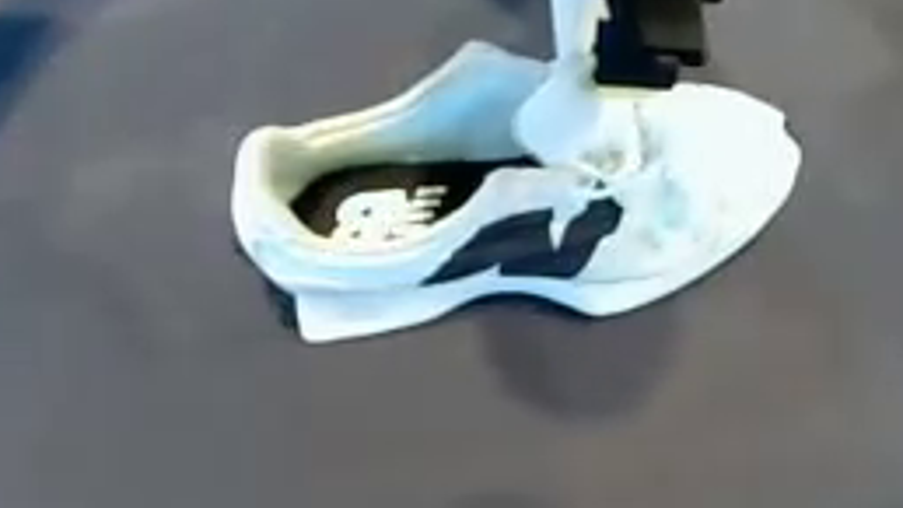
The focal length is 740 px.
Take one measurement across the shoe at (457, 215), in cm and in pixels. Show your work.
Actual size ≈ 24.3 cm
Opposite edges: (294, 304), (700, 85)
Size in the image = √((700 − 294)² + (304 − 85)²) = 461 px
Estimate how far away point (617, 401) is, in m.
0.382
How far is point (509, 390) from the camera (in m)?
0.381
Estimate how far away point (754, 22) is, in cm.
45.2
